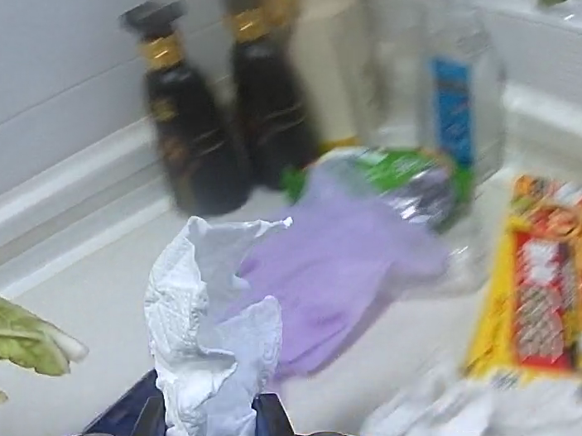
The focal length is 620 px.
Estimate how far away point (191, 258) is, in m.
0.126
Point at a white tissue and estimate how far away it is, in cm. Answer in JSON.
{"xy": [216, 356], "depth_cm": 12.4}
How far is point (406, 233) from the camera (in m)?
0.334
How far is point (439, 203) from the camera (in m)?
0.348
